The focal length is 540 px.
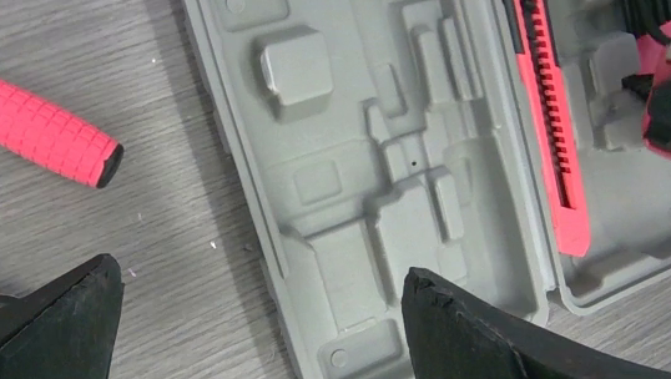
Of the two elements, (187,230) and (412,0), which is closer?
(187,230)

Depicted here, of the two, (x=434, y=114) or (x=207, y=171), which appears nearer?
(x=207, y=171)

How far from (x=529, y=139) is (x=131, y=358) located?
7.87 inches

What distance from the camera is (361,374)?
9.36 inches

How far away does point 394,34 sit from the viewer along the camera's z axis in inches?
9.36

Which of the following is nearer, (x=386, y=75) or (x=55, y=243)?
(x=55, y=243)

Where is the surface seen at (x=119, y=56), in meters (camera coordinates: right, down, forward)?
(-0.085, -0.052, 0.205)

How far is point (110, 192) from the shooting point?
8.07 inches

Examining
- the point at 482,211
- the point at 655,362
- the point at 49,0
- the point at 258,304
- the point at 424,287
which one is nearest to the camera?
the point at 424,287

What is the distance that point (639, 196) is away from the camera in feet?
1.019

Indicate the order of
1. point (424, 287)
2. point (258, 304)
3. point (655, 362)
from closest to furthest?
point (424, 287)
point (258, 304)
point (655, 362)

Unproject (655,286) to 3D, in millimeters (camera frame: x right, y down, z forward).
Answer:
(178, 55, 321)

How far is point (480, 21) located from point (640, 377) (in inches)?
7.90

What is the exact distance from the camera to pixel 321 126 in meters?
0.228

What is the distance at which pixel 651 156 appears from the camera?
1.019ft

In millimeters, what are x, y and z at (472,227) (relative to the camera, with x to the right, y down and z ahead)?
(61, 18, 254)

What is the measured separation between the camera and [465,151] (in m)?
0.250

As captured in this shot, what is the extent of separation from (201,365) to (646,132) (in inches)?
8.67

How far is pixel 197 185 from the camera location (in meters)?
0.218

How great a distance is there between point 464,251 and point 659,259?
0.115 m

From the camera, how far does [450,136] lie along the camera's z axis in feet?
0.810

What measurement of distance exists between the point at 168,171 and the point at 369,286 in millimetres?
99

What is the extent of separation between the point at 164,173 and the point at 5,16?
82 mm
